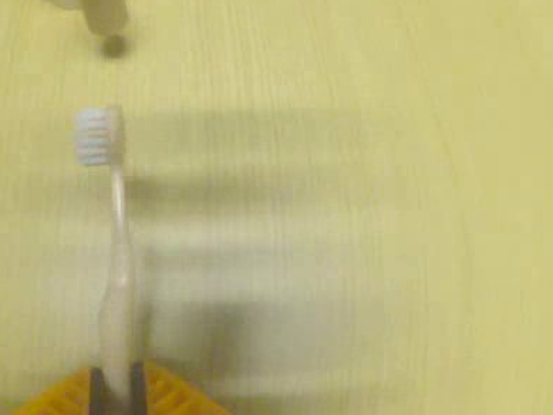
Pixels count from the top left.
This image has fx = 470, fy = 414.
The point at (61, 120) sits 0.201 m from the camera.
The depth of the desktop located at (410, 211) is 0.219 m.
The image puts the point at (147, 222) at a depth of 0.195 m.
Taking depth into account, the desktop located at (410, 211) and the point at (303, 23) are 0.128 m apart.
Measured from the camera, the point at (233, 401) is 0.181 m away.
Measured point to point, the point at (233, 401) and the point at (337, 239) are 0.091 m apart.
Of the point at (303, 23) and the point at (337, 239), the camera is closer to the point at (337, 239).
